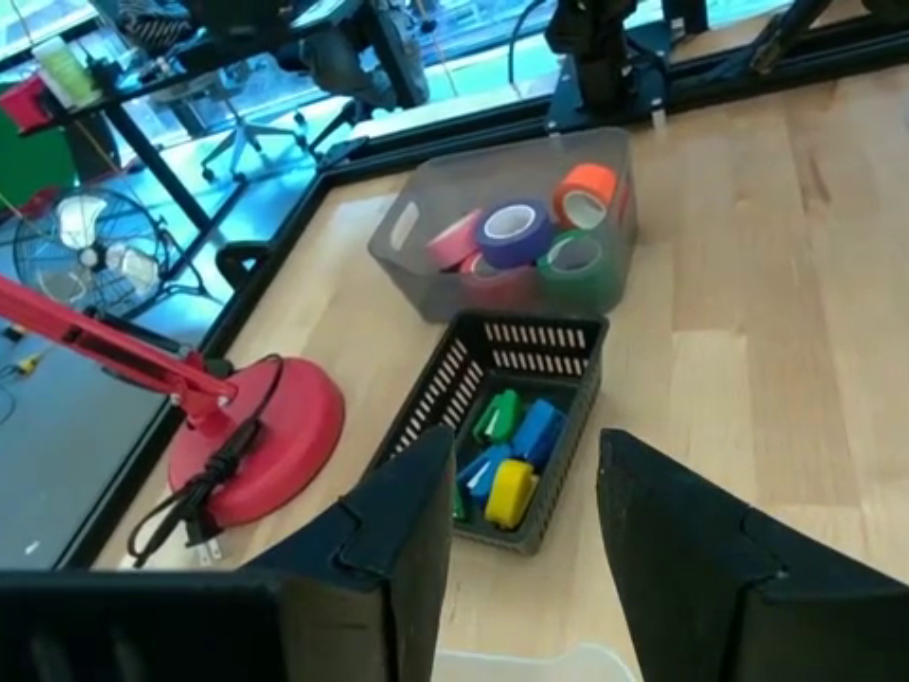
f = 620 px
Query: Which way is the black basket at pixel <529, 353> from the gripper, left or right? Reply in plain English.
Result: With the gripper as reference, the black basket at pixel <529, 353> sits to the right.
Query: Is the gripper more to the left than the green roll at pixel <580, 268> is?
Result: Yep
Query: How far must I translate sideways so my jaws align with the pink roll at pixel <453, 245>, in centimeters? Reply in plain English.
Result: Lining my fingers up with the pink roll at pixel <453, 245> takes a sideways move of 2.2cm left.
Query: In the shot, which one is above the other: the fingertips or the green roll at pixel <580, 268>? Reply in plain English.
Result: In the shot, the green roll at pixel <580, 268> is above the fingertips.
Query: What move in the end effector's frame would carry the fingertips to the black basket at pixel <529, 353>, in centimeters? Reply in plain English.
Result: The TCP reaches the black basket at pixel <529, 353> after a tool-frame translation of 3.3cm right, 9.5cm down and 30.5cm forward.
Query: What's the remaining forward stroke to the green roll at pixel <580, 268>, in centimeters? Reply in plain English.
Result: The remaining forward travel before the fingers are even with the green roll at pixel <580, 268> is 36.4cm.
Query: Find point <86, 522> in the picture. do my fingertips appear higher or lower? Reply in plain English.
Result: The fingertips are higher in the picture.
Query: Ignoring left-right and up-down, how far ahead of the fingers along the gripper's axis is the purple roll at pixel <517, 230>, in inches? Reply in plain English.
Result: The gripper's remaining advance to be level with the purple roll at pixel <517, 230> is 15.5in.
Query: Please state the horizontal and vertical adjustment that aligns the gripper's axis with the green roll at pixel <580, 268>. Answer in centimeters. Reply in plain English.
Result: To center the green roll at pixel <580, 268> on the tool axis, the gripper moves 7.6cm right and 4.8cm down.
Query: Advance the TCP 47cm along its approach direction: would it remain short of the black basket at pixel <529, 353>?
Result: Nope
